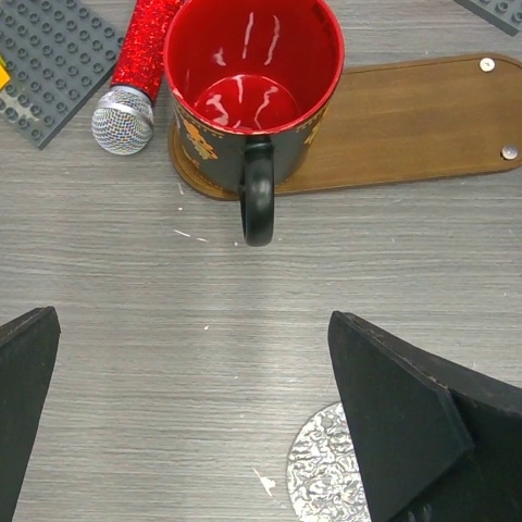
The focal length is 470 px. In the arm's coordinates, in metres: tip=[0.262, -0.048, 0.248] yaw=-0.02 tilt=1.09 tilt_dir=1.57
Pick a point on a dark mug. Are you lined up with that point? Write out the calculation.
Dark mug: at (252, 49)
Where the gripper would land if lowered vertically: (206, 348)
Error right in the image ≈ 0.036 m
Error up in the image ≈ 0.206 m
Image right, in the arm's axes = (cos(yaw), sin(yaw)) = (cos(-0.02), sin(-0.02)) = (1.000, -0.020)
Image up, in the arm's axes = (-sin(yaw), cos(yaw)) = (0.020, 1.000)
Move = error right * image right + error up * image up = 0.036 * (1.000, -0.020) + 0.206 * (0.020, 1.000) = (0.040, 0.205) m
New position = tip + move = (0.262, -0.048) + (0.040, 0.205) = (0.302, 0.157) m
Length of the move = sqrt(0.040^2 + 0.205^2) = 0.209 m
Lined up (within 0.02 m)? 0.209 >= 0.02, so no
